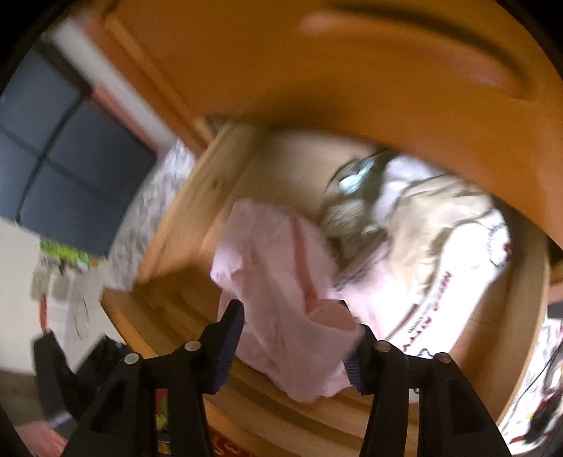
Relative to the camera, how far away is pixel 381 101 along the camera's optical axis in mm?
79

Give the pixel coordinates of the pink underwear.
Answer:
[282, 299]

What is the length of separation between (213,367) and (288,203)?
7.33 inches

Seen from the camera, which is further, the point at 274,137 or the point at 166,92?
the point at 274,137

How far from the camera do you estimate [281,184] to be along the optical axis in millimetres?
236

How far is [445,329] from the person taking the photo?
14.4cm

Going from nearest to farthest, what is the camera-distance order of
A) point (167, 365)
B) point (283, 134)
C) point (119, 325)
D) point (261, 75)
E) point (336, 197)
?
point (167, 365), point (261, 75), point (119, 325), point (336, 197), point (283, 134)

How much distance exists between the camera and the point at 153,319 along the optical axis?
15.3cm

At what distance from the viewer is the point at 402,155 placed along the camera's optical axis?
0.168 meters

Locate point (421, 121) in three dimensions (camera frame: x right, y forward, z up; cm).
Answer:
(6.5, 7.5, 6.0)

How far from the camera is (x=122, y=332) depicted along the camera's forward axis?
0.124 m

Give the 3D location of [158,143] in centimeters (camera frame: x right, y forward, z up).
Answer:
(-95.8, 129.2, 78.1)

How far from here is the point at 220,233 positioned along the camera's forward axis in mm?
239

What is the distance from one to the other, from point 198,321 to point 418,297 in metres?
0.201

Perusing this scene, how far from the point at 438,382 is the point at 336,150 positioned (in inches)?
9.46

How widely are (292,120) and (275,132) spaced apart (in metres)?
0.156

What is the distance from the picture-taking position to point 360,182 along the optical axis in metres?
0.190

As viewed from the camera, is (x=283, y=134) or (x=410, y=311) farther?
(x=283, y=134)
